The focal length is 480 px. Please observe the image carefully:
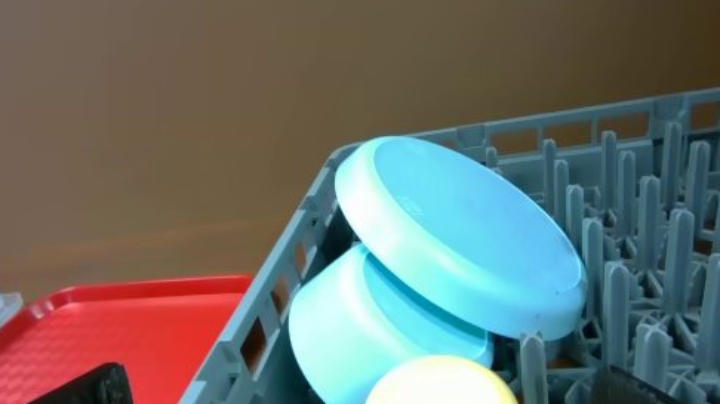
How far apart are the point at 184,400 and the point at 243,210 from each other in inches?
18.25

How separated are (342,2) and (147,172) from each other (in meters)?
0.353

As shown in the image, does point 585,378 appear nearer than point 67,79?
Yes

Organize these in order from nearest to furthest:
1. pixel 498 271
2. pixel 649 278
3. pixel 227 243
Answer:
pixel 498 271 → pixel 649 278 → pixel 227 243

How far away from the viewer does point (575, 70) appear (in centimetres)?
55.4

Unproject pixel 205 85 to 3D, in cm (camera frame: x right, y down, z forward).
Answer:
(-19.5, -14.7, 60.7)

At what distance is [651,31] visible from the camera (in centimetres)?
53.0

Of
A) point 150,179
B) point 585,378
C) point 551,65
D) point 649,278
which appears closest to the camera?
point 585,378

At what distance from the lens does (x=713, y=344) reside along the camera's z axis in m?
0.273

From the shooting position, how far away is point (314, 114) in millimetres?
608

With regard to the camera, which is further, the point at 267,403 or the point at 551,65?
the point at 551,65

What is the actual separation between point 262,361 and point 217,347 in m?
0.042

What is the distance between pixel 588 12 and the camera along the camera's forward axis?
52.8cm

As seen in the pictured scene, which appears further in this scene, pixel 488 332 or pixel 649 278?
pixel 649 278

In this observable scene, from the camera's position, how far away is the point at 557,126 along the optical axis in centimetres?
50.0

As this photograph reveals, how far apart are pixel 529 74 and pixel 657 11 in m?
0.144

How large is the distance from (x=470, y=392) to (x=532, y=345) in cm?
7.4

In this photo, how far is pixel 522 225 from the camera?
32.4cm

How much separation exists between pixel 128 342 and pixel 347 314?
31.2 cm

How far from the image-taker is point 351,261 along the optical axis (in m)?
0.266

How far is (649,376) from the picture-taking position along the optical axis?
0.736 feet

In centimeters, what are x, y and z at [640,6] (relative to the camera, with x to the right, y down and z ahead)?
(30.4, -21.2, 52.1)

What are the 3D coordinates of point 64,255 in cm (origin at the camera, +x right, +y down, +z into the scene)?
(-43.4, 7.8, 69.9)
